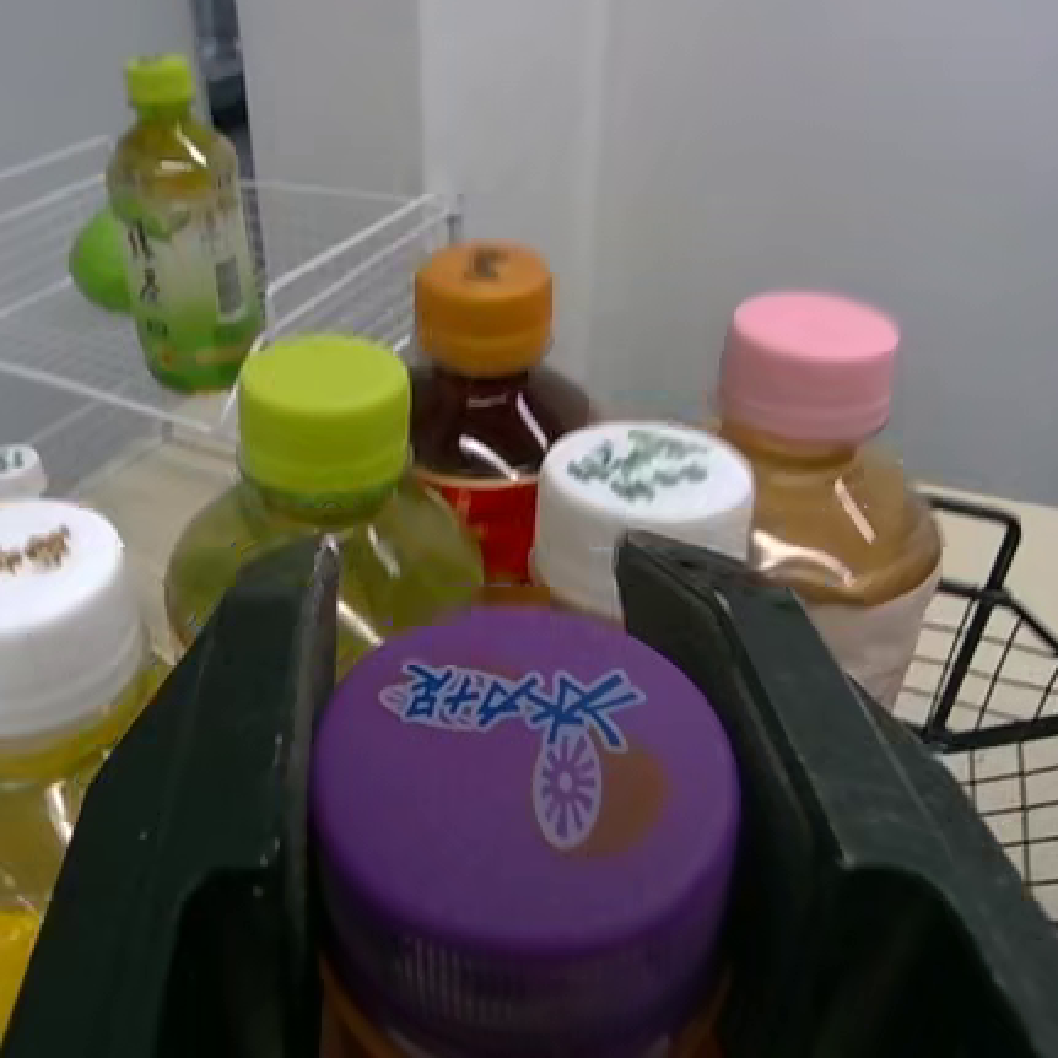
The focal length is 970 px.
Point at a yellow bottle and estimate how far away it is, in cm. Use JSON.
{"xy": [8, 605], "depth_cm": 11.3}
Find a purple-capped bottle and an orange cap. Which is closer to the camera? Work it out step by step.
Purple-capped bottle: pixel (526, 799), depth ≈ 6.4 cm
Orange cap: pixel (482, 295), depth ≈ 20.2 cm
Compare the depths: 6.4 < 20.2
Closer to the camera: purple-capped bottle
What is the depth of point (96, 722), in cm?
12.3
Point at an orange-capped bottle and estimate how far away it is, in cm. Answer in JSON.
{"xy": [494, 408], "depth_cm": 21.4}
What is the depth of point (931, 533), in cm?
17.9
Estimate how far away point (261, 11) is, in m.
0.908
